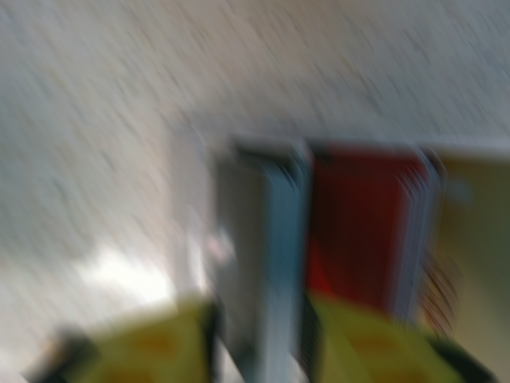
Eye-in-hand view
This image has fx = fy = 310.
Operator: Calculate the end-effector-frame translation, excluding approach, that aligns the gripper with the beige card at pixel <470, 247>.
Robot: Move 6.5 centimetres right and 1.5 centimetres up.
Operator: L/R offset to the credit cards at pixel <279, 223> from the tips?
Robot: Maybe 0.6 centimetres right.
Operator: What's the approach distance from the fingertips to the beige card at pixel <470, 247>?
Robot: The beige card at pixel <470, 247> is 1.1 centimetres ahead.
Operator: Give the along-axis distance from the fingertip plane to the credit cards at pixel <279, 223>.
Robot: 1.3 centimetres along the approach axis.
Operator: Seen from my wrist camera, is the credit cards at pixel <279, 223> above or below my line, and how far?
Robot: Target offset 2.2 centimetres up.
